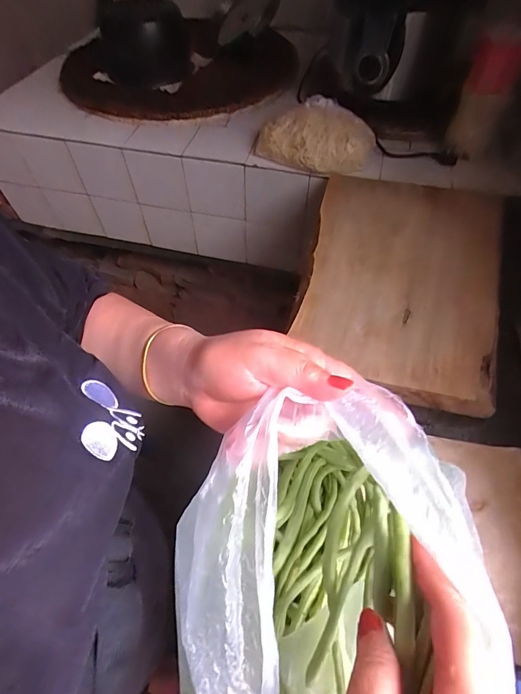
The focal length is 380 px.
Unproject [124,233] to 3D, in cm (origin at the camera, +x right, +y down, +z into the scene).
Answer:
(-39.1, -32.5, 107.8)

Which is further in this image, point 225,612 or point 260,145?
point 260,145

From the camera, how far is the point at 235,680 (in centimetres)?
18.7

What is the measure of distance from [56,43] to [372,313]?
1422 mm

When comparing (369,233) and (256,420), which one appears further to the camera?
(369,233)

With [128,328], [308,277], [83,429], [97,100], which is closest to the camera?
[83,429]

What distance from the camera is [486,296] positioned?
0.59m

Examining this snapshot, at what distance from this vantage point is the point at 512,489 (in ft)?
1.52

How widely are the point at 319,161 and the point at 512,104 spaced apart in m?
0.37

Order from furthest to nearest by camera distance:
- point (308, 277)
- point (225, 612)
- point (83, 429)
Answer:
point (308, 277), point (83, 429), point (225, 612)

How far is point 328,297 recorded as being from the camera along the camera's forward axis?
612mm

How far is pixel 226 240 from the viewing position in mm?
994

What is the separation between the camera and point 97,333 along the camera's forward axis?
1.039 ft

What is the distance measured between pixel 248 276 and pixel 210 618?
39.78 inches

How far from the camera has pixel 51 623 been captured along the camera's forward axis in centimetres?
20.3

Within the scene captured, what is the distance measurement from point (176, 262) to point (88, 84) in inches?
20.63

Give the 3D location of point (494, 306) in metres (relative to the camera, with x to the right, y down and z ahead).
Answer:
(0.360, -0.063, 0.578)

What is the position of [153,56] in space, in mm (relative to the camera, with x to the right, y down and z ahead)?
(-259, -699, 904)

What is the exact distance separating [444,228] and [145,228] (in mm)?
748

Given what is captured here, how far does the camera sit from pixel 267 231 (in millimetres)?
939

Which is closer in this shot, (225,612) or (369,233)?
(225,612)

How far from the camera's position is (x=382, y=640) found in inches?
7.20

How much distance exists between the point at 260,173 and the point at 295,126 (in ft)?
0.36
